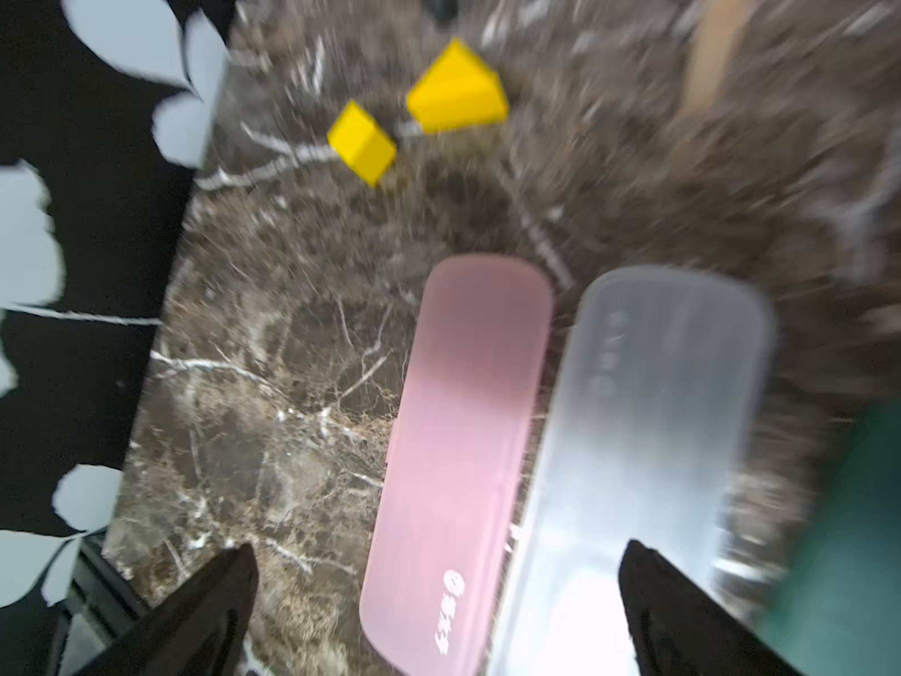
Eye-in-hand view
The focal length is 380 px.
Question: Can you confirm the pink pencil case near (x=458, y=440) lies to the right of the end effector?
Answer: Yes.

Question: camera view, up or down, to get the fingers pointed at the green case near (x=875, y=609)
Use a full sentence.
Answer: In the wrist camera frame, the gripper points at the green case near (x=875, y=609) by going down.

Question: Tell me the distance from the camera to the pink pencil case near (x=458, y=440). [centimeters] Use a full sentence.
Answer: The pink pencil case near (x=458, y=440) is at a depth of 22.4 cm.

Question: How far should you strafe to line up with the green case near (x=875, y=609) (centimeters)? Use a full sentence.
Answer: To be in line with the green case near (x=875, y=609), the fingertips should slide 16.5 cm to the right.

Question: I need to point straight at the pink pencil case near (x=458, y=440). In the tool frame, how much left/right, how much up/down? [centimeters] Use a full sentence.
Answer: It's 1.4 cm to the right and 5.8 cm down in the gripper's frame.

